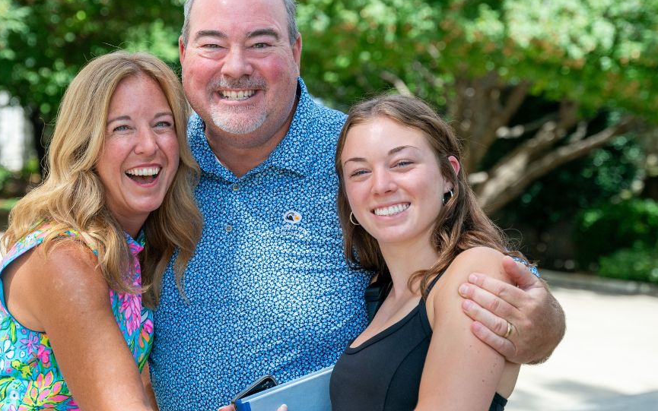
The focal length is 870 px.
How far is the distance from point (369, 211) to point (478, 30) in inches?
318

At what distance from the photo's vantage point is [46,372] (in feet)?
7.26

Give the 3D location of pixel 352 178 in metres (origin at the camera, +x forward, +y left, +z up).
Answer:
(2.30, -0.06, 0.07)

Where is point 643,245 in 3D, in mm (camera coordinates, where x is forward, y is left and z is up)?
(13148, -4684, -586)

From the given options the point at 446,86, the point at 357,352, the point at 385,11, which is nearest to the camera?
the point at 357,352

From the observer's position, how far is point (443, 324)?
200 centimetres

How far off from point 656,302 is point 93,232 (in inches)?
392

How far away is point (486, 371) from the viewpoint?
1959mm

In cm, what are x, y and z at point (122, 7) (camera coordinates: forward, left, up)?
(1469, 352, 339)

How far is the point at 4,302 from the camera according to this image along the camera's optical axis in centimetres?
220

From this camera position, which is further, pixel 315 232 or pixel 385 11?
pixel 385 11

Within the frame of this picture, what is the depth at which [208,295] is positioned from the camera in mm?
2558

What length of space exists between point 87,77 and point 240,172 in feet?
2.03

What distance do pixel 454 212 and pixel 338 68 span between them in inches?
429

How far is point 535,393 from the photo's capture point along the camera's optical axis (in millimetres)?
6499

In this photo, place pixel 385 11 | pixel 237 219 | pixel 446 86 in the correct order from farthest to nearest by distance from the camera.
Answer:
pixel 446 86, pixel 385 11, pixel 237 219

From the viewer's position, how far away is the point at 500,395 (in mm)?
2122

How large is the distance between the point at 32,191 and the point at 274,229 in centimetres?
70

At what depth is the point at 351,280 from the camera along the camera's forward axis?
2.56 m

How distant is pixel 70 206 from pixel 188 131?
58 cm

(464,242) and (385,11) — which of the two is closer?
(464,242)

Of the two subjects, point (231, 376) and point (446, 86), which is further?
point (446, 86)

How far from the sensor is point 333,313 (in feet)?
8.26
